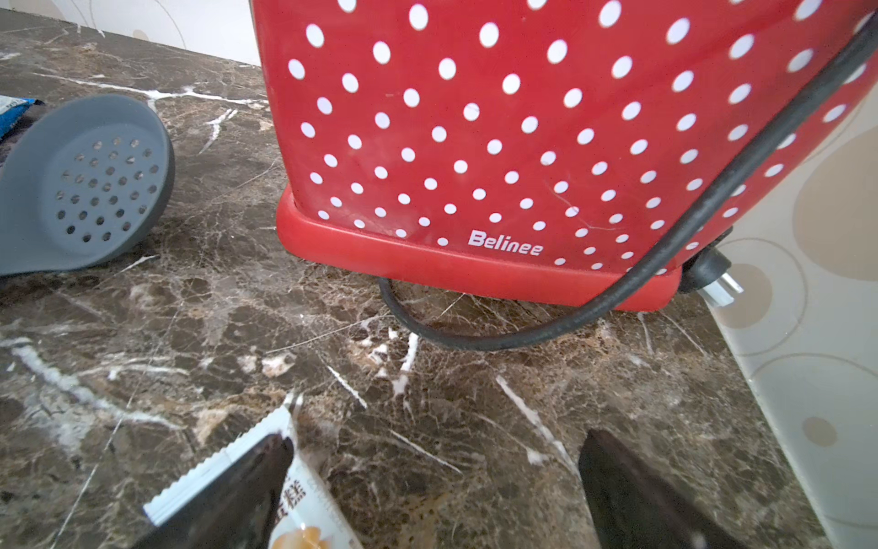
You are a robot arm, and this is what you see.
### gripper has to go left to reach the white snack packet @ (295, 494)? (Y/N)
Y

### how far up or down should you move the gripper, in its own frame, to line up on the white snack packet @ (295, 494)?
4.3 cm down

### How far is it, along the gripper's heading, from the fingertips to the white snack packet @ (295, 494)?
1.1 cm

